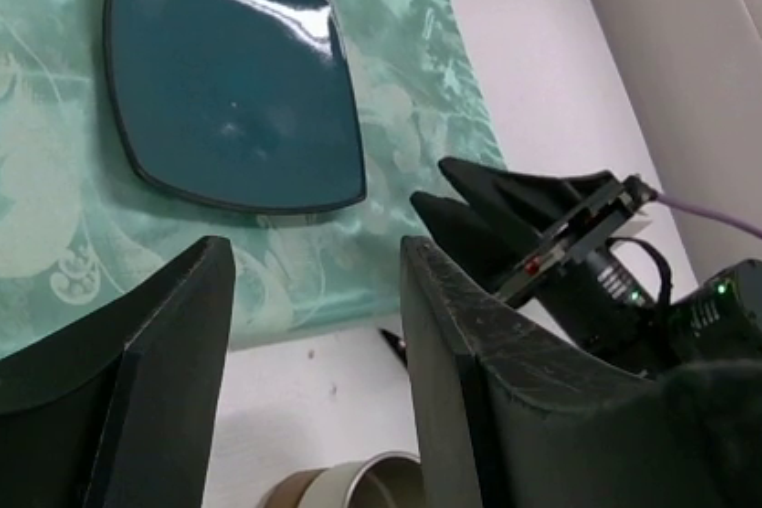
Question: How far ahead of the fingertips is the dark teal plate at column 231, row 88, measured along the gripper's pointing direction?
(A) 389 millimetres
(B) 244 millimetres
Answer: (B)

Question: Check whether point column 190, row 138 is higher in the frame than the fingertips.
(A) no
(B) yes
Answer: (B)

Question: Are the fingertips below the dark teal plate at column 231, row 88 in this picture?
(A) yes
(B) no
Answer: (A)

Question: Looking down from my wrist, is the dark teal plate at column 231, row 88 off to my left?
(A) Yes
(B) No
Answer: (A)

